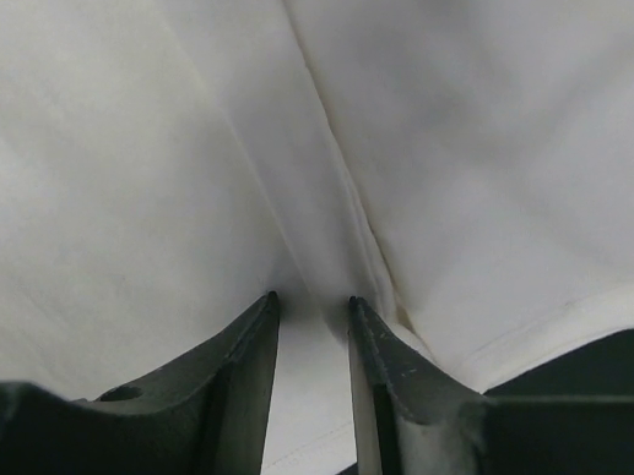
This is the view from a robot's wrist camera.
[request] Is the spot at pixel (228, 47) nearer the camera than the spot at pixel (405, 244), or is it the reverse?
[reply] spot at pixel (228, 47)
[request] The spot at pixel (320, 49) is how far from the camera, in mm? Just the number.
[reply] 119
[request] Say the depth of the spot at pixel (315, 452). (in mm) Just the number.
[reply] 182
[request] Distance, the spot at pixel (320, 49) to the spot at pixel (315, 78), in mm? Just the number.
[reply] 7
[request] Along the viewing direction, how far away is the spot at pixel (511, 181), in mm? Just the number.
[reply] 142
